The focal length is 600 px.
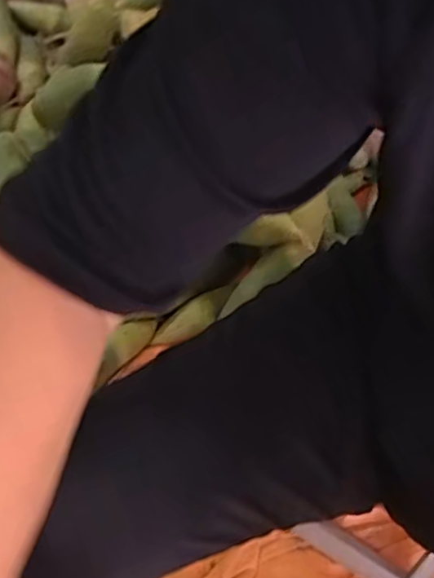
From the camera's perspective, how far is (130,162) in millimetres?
248

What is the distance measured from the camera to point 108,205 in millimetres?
254

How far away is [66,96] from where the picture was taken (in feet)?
2.771

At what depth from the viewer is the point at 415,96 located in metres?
0.218

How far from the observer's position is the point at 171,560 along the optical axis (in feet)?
1.137

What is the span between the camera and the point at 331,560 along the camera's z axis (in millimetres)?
670

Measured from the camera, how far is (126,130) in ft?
0.802
